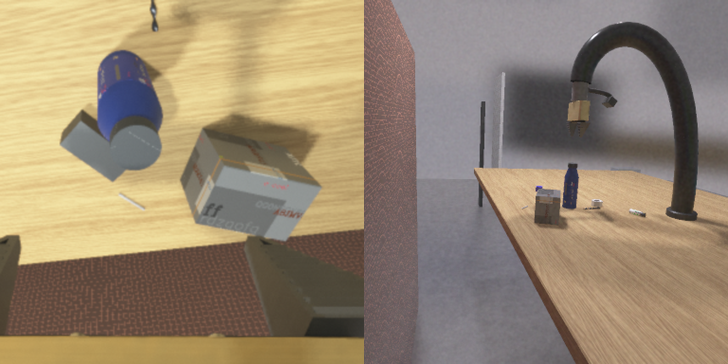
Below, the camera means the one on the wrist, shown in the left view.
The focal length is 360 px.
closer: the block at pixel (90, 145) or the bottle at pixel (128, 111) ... The bottle.
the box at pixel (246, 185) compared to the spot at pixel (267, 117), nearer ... The box at pixel (246, 185).
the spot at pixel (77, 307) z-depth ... 70.9 centimeters.
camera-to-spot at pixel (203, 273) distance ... 79.4 centimeters.
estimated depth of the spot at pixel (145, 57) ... 31.5 centimeters.
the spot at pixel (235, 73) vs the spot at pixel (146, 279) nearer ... The spot at pixel (235, 73).
